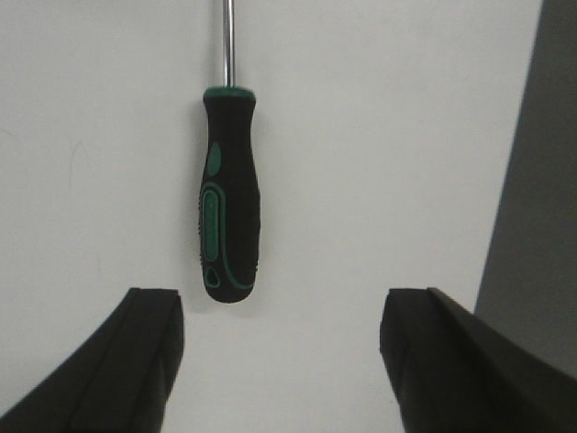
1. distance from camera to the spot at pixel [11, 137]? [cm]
approx. 22.0 centimeters
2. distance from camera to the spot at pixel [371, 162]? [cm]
approx. 27.2 centimeters
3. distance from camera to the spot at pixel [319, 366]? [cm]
approx. 27.9 centimeters
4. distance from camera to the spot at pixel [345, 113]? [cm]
approx. 26.4 centimeters
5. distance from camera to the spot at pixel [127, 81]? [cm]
approx. 23.2 centimeters
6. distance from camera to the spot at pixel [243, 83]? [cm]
approx. 24.7 centimeters
